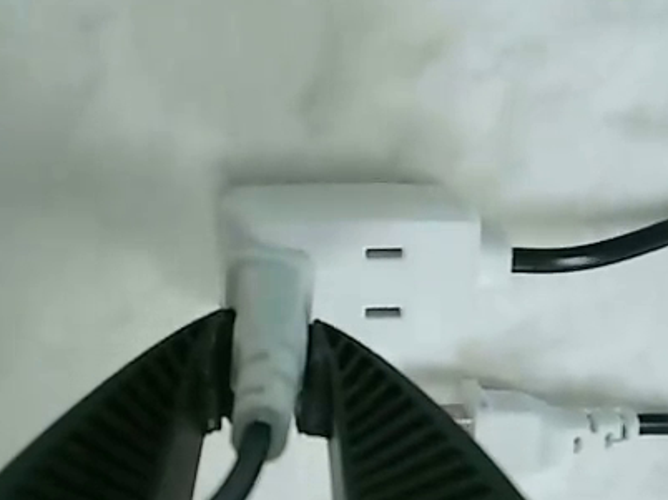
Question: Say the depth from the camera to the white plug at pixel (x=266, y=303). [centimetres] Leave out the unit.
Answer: 12.7

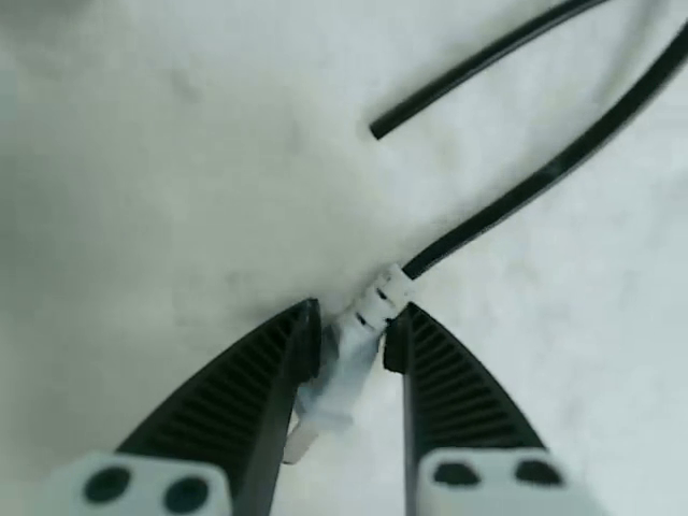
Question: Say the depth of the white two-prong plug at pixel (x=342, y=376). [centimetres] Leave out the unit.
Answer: 13.5

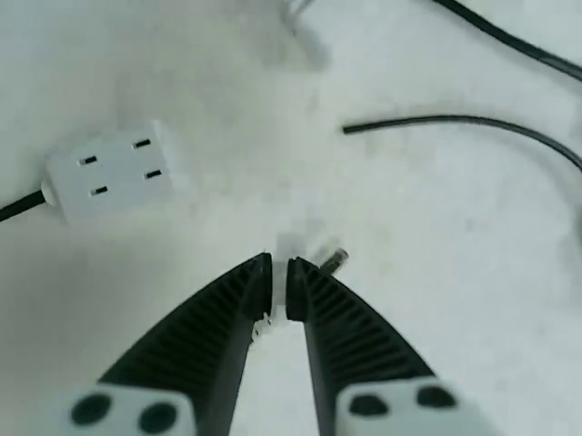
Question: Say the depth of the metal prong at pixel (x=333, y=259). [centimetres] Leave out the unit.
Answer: 18.8

